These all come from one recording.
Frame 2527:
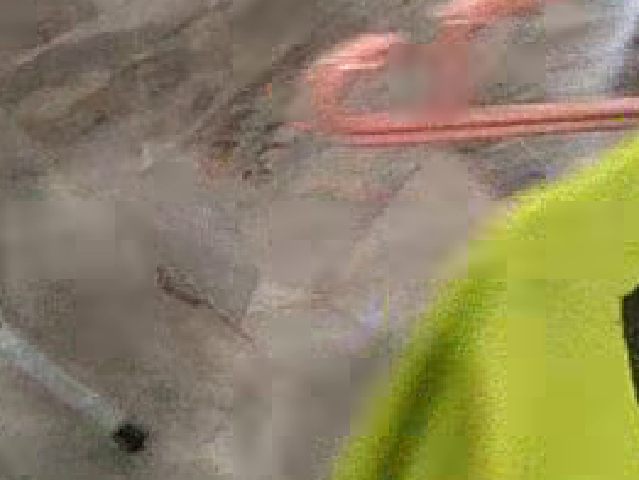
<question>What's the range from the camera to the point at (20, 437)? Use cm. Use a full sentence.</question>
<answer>From where the picture was taken, the point at (20, 437) is about 94.5 cm away.</answer>
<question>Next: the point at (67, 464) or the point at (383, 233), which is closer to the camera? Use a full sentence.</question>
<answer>Depth-wise, of the point at (67, 464) and the point at (383, 233), the nearer is the point at (67, 464).</answer>
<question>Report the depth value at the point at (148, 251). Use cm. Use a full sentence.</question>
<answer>Relative to the camera, the point at (148, 251) sits at a depth of 116.6 cm.</answer>
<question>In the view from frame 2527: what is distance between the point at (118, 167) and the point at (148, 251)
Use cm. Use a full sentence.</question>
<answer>The real-world distance between the point at (118, 167) and the point at (148, 251) is approximately 16.1 cm.</answer>
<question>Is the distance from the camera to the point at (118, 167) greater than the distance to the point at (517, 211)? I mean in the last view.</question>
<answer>Yes</answer>
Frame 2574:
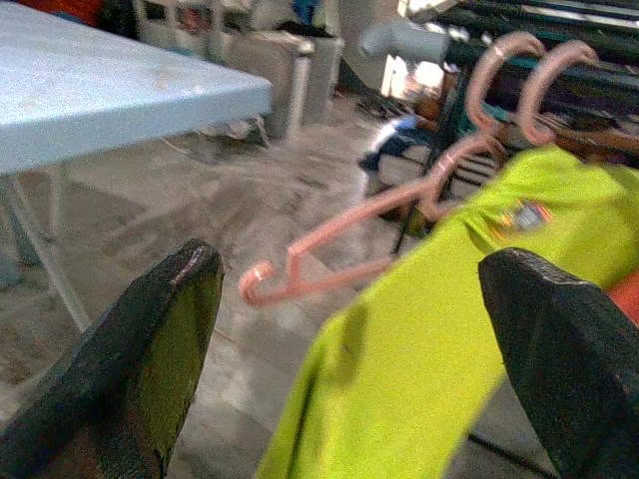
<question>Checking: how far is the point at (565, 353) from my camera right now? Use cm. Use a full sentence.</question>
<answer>The camera is separated from the point at (565, 353) by 6.9 cm.</answer>
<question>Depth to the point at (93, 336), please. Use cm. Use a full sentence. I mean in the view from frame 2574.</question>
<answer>The point at (93, 336) sits 6.2 cm from the camera.</answer>
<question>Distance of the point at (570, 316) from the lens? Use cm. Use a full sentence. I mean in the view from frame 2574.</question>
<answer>The camera is separated from the point at (570, 316) by 6.8 cm.</answer>
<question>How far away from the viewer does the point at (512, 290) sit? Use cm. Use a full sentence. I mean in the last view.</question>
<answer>The image puts the point at (512, 290) at a depth of 8.6 cm.</answer>
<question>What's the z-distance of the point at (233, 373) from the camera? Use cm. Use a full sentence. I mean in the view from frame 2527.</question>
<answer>The distance between the lens and the point at (233, 373) is 104.5 cm.</answer>
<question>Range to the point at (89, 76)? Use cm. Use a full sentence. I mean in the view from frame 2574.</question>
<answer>The point at (89, 76) has a depth from the camera of 47.0 cm.</answer>
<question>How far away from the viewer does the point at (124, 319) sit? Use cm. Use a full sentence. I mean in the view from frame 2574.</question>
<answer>From the lens, the point at (124, 319) is about 6.5 cm away.</answer>
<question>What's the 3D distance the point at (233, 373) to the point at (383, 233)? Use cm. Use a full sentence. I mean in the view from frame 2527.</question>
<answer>Measured in 3D, the distance from the point at (233, 373) to the point at (383, 233) is 30.2 cm.</answer>
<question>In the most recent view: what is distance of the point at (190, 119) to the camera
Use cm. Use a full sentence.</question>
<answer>The z-distance from the camera to the point at (190, 119) is 47.0 cm.</answer>
